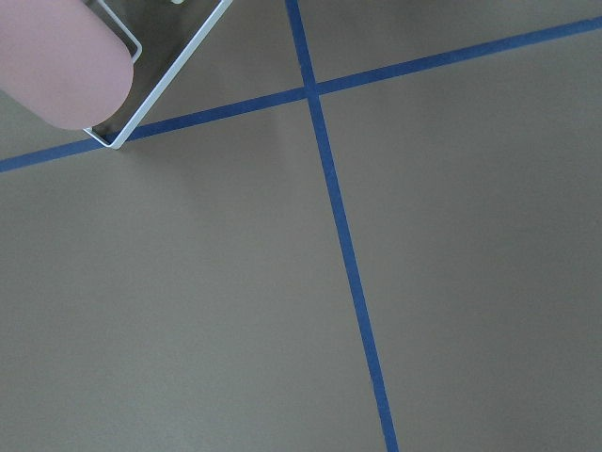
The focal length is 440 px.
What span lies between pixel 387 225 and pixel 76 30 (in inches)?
10.08

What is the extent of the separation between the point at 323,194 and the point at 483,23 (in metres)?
0.189

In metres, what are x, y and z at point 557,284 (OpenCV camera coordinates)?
(0.213, 0.047, 0.364)

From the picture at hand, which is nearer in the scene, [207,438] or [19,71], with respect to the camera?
[19,71]

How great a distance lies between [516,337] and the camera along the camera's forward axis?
0.368 m

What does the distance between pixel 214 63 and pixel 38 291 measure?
0.803 feet

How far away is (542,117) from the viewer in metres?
0.357

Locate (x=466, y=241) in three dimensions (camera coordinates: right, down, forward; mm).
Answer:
(137, 11, 364)

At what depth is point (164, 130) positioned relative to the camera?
1.195 ft

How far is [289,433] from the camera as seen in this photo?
0.376m

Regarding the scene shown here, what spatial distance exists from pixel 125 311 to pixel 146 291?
2.5cm

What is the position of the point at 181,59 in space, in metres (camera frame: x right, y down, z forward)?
(-0.097, -0.137, 0.354)

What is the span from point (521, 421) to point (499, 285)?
0.389 ft

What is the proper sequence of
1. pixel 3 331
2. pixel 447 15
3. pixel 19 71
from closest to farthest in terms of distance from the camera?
pixel 19 71
pixel 447 15
pixel 3 331

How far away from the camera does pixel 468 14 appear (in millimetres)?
353

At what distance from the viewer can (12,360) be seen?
378 millimetres

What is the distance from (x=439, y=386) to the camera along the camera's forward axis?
14.62 inches

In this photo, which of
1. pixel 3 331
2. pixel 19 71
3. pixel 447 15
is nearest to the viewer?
pixel 19 71

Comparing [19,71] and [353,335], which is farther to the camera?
[353,335]

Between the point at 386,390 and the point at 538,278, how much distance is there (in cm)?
15.8

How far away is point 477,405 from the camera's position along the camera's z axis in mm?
371

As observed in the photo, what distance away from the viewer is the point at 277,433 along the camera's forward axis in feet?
1.235
